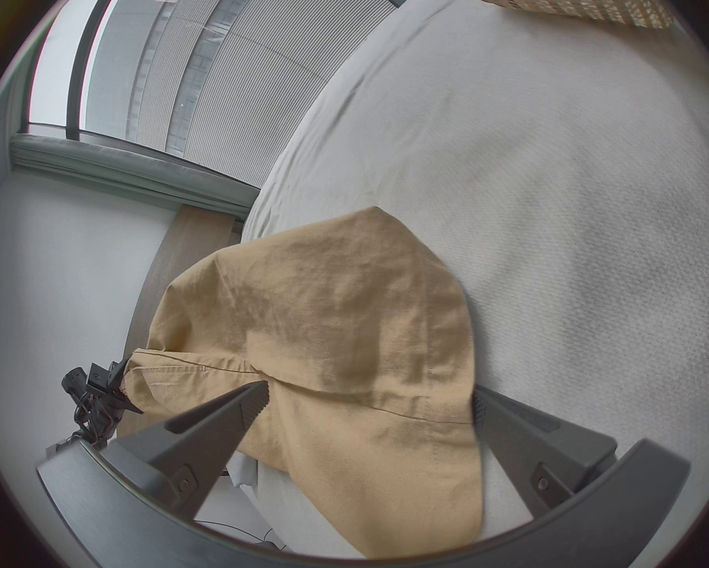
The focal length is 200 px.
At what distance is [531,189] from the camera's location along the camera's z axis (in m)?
0.07

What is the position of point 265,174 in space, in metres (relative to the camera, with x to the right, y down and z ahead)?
(-0.612, -0.745, 1.224)

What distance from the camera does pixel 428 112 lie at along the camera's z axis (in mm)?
144

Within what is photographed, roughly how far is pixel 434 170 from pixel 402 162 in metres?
0.04

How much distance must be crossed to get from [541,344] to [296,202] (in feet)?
1.36

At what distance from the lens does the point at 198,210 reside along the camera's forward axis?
1.13m

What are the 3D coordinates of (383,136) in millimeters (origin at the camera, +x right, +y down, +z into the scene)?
(31, -161, 192)

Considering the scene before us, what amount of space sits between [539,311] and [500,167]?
80 mm

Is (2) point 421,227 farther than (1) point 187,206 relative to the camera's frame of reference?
No

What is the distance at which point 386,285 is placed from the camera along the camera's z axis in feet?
0.33

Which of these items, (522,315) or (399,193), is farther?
(399,193)

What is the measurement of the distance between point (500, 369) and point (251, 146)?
1492 mm

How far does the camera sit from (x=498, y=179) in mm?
89

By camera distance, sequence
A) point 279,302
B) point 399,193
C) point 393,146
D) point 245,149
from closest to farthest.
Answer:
point 279,302 → point 399,193 → point 393,146 → point 245,149

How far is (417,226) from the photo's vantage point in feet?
0.44

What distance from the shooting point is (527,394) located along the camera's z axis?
0.06m

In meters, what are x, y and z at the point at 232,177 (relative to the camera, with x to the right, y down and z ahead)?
(-0.843, -0.725, 1.173)

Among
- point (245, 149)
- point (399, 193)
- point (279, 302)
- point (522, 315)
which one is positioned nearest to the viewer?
point (522, 315)

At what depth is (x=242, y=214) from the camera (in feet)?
4.18

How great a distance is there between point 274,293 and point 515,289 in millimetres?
133

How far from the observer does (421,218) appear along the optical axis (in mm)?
132

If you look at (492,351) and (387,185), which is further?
(387,185)

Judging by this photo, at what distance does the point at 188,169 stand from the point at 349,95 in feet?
3.94
